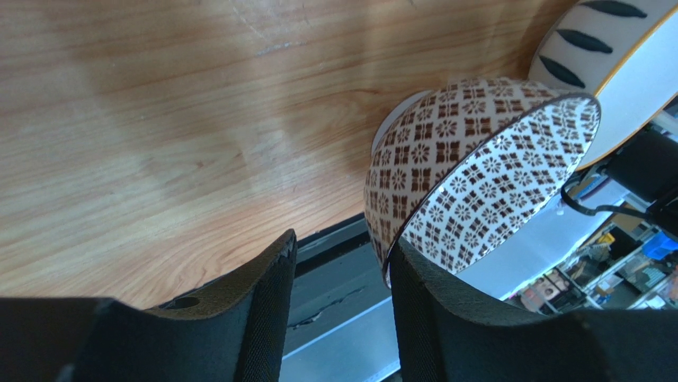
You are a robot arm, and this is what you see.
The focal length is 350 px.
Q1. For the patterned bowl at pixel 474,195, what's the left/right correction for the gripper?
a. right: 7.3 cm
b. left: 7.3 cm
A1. a

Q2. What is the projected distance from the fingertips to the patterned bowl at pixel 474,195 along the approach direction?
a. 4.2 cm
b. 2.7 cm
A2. a

